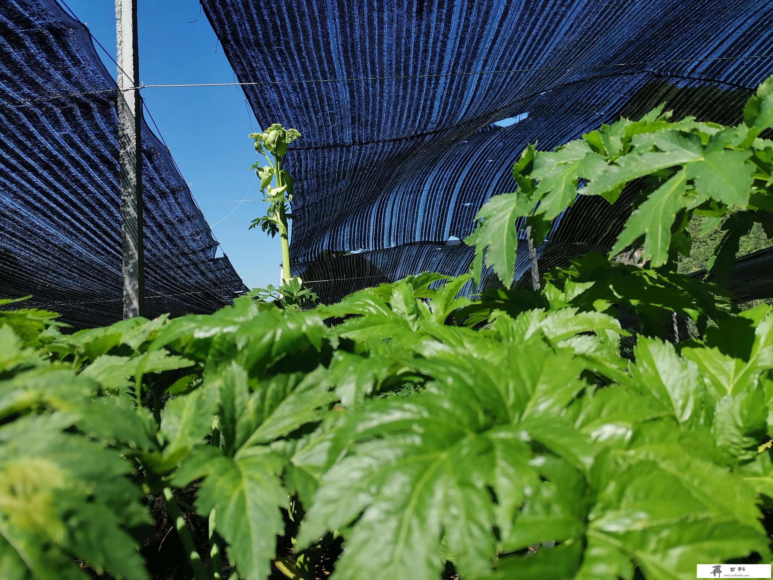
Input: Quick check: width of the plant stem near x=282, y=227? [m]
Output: Looks like 0.03 meters.
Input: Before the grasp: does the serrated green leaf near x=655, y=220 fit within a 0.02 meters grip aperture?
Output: no
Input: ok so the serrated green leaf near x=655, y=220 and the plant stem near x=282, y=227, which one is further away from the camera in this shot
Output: The plant stem is further away.
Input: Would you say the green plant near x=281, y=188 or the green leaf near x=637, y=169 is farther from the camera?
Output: That's the green plant.
